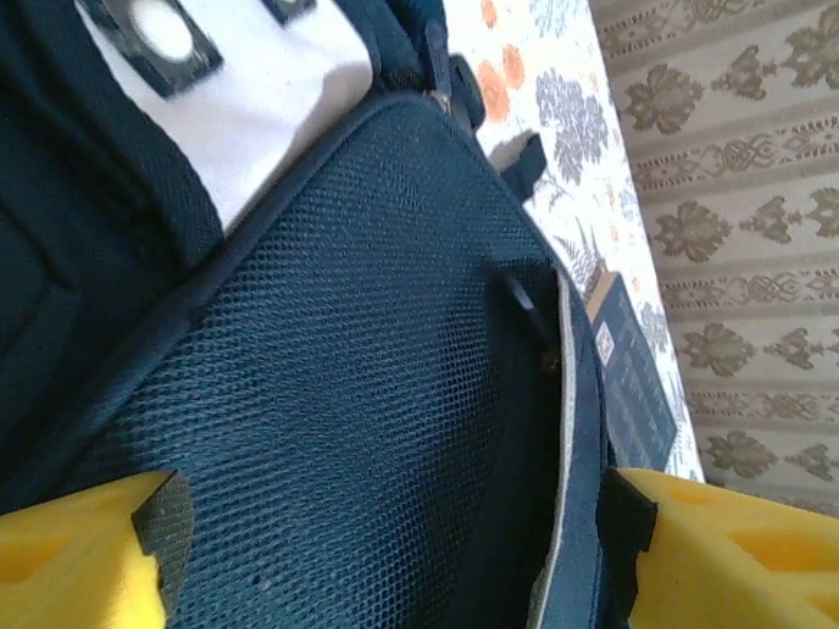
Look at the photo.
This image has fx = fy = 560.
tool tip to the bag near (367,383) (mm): 45
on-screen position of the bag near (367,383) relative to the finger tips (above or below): above
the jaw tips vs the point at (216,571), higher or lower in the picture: higher
